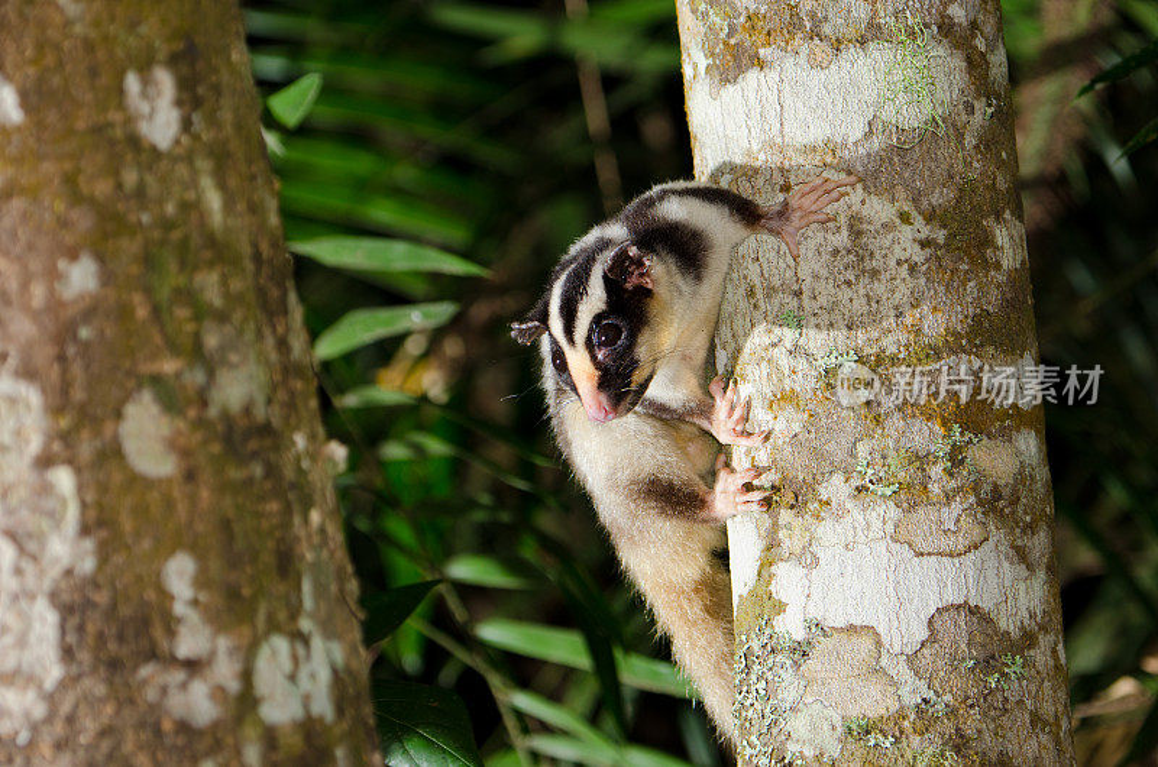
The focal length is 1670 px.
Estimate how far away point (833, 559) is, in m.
0.533
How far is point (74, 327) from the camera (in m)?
0.413
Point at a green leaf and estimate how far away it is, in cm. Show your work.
Position in the image: (579, 656)
Edges: (478, 624), (692, 693)
Apparent span = sqrt((692 - 478)^2 + (693 - 624)^2) = 225 px
Physical span: about 9.8 cm
Distance = focal length * physical span / apparent span = 1670 * 9.8 / 225 = 72.7 cm
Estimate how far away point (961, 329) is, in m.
0.538
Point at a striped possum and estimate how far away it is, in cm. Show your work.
Position in the image: (659, 398)
Edges: (659, 185), (733, 741)
Apparent span = sqrt((733 - 659)^2 + (741 - 185)^2) = 561 px
Physical span: about 22.8 cm
Distance = focal length * physical span / apparent span = 1670 * 22.8 / 561 = 67.9 cm
